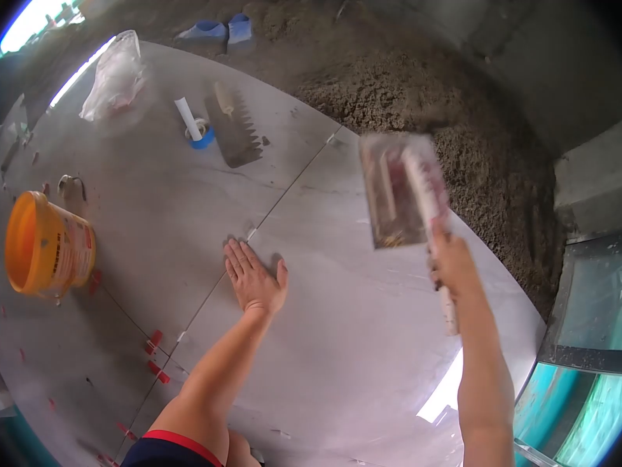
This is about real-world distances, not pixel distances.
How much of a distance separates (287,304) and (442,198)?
389 mm

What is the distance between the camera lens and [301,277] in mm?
528

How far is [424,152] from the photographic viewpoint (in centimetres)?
40.7

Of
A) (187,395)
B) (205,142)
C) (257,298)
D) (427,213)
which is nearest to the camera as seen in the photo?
(187,395)

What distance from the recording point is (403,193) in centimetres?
39.1

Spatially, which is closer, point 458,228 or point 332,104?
point 458,228

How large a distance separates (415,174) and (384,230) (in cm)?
11.5

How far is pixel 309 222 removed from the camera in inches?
21.53

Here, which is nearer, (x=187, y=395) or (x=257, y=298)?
(x=187, y=395)

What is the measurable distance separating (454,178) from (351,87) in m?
0.427

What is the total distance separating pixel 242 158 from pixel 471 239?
0.669 metres

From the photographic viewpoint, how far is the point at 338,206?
555 mm

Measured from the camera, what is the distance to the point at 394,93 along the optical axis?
64.8 centimetres

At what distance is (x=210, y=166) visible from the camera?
1.793 ft

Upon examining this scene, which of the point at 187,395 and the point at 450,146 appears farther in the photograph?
the point at 450,146

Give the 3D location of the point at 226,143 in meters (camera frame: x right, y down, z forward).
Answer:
(-0.217, -0.232, 0.556)

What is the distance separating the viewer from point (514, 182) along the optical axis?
2.217 ft

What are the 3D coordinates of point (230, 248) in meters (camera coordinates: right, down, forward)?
(-0.178, 0.033, 0.508)

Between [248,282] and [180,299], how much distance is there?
0.183 meters

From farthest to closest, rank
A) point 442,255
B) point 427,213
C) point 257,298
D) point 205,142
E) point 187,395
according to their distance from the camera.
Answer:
point 205,142
point 257,298
point 427,213
point 442,255
point 187,395

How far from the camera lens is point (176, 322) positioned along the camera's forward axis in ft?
1.531

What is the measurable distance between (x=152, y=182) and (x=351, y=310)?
1.970 ft

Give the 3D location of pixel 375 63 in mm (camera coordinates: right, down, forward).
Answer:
(250, -656, 729)
